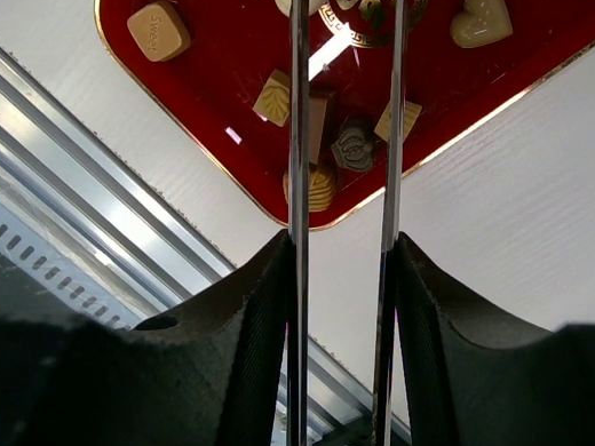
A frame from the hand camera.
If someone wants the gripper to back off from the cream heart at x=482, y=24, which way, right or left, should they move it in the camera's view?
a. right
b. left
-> b.
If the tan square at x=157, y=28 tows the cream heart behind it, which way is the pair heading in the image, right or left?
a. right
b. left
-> b.
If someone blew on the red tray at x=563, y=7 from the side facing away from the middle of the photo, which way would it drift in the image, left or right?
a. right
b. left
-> b.
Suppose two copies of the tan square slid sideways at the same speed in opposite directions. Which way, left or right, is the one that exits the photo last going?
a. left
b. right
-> b.
